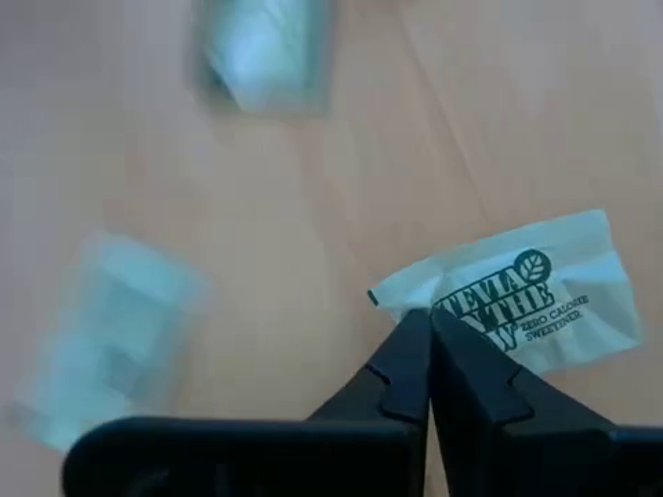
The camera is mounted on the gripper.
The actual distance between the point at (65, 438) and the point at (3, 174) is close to 8.6 cm.
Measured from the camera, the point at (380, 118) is 13.7 cm away.
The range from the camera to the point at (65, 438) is 13.2 cm.
